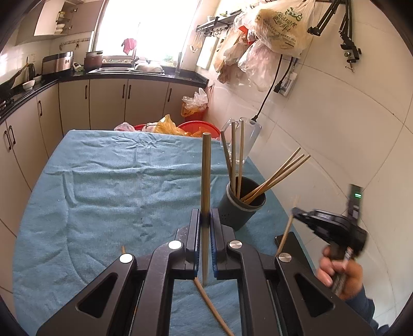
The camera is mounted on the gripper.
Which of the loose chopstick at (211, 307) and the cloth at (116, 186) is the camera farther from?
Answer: The cloth
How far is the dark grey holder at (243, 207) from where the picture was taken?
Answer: 27.9 cm
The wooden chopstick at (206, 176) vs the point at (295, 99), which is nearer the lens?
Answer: The wooden chopstick at (206, 176)
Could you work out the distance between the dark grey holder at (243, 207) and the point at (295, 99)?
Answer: 51.2 cm
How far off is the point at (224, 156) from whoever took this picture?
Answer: 56.5 cm
